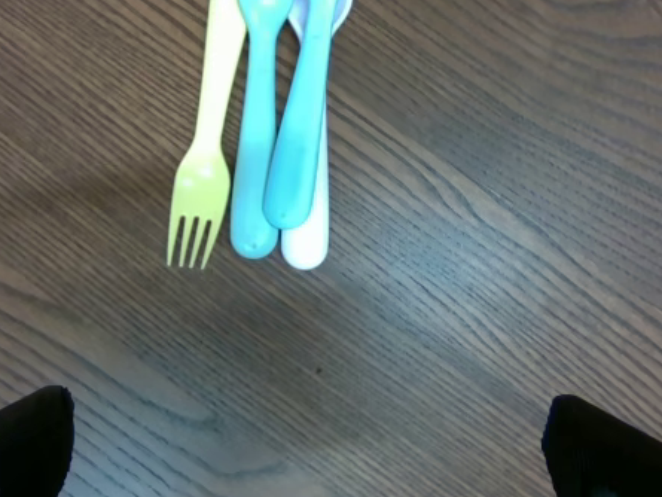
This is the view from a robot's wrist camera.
[request] Turn this photo 90° to the right: does the yellow fork at (203, 180) end up below or above the spoon at (305, 238)?
[reply] above
[request] Which side of the yellow fork at (203, 180), left or right, should a spoon go if it must sit between the yellow fork at (203, 180) and the spoon at (305, 238) in the picture?
[reply] right
